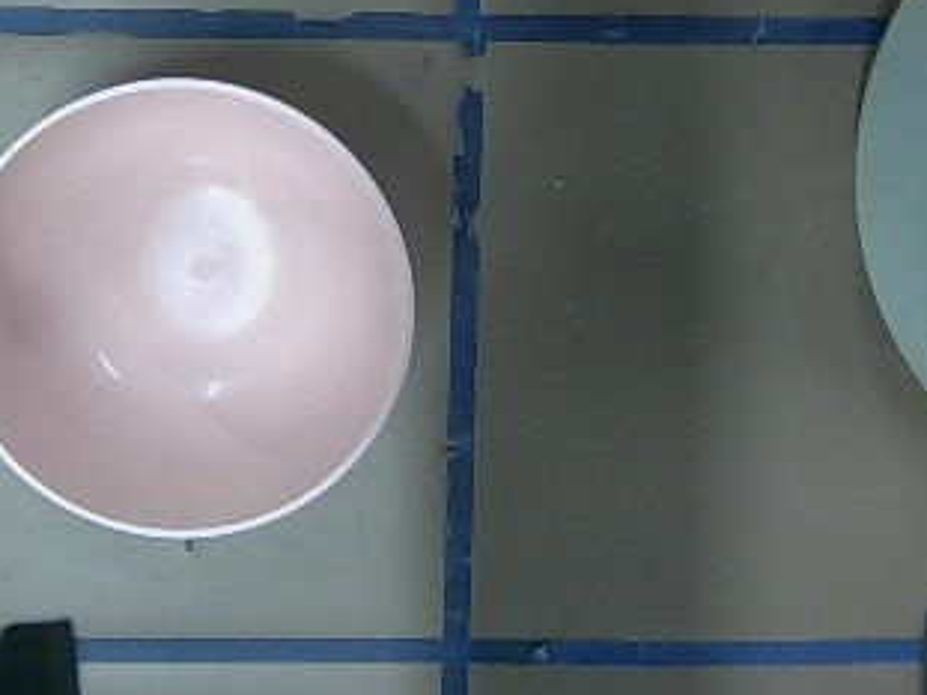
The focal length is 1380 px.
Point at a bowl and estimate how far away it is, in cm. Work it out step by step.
Location: (180, 287)
Opposite edges: (178, 79), (178, 535)
Apparent span = 535 - 79 = 456 px
Real span: about 15.0 cm
Depth = focal length * real span / apparent span = 1380 * 15.0 / 456 = 45.4 cm
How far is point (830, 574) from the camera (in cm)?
52.5
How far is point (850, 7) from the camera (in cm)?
49.7
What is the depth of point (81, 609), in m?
0.520
